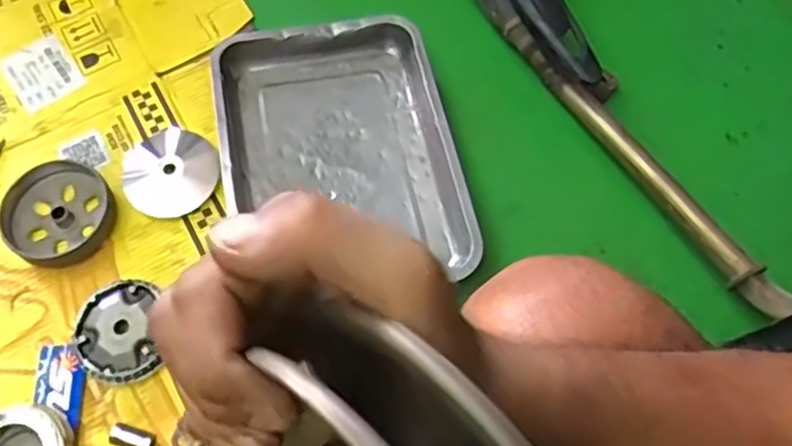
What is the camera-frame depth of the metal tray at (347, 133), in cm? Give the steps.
Opposite edges: (219, 149), (457, 149)
True size across the view: about 27.1 cm
Apparent size = 457 - 219 = 238 px
Focal length: about 700 px
Depth = focal length * true size / apparent size = 700 * 27.1 / 238 = 79.7 cm
